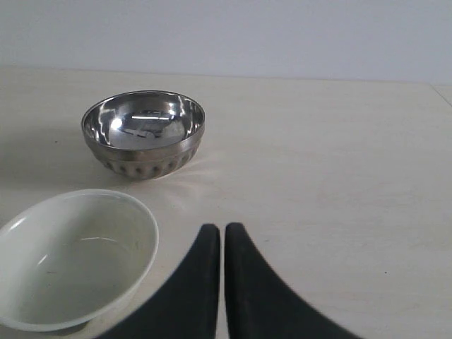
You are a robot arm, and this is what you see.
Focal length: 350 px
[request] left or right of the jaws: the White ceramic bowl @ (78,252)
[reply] left
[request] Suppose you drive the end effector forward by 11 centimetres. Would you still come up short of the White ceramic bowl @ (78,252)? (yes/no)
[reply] yes
